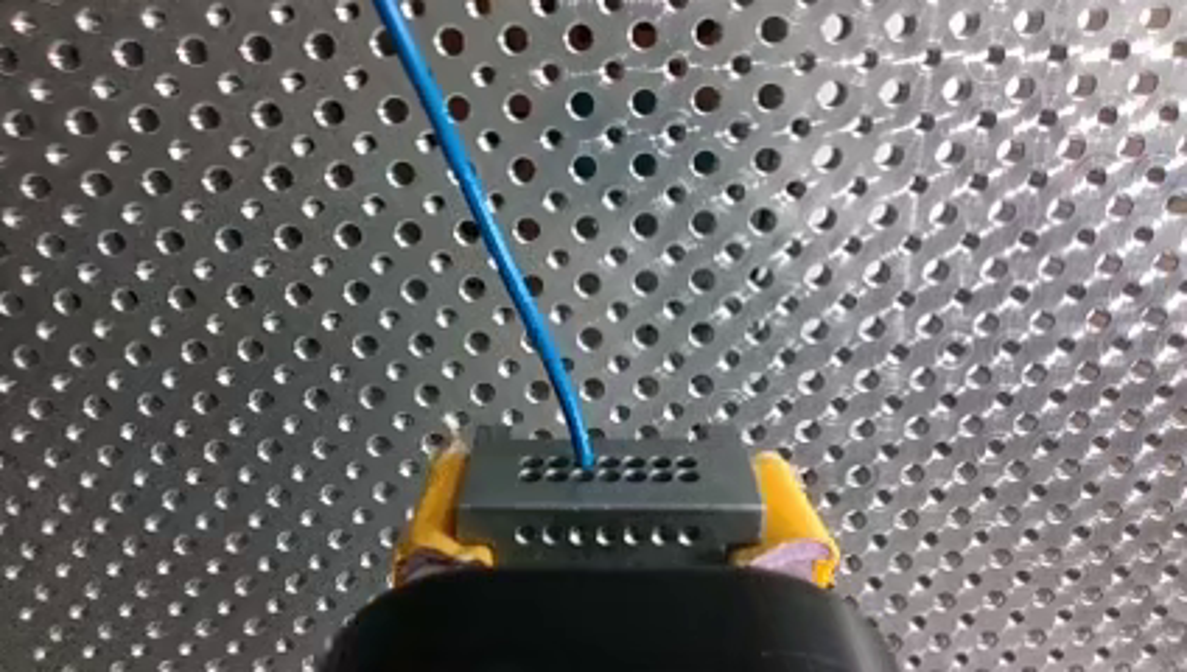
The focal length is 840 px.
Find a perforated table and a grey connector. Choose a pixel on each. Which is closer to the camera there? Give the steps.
Perforated table: at (908, 281), depth ≈ 29.5 cm
Grey connector: at (608, 485), depth ≈ 11.6 cm
Compare the depths: 11.6 < 29.5
Closer to the camera: grey connector
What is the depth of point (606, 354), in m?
0.30
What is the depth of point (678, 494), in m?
0.11
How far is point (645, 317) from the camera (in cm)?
29.9
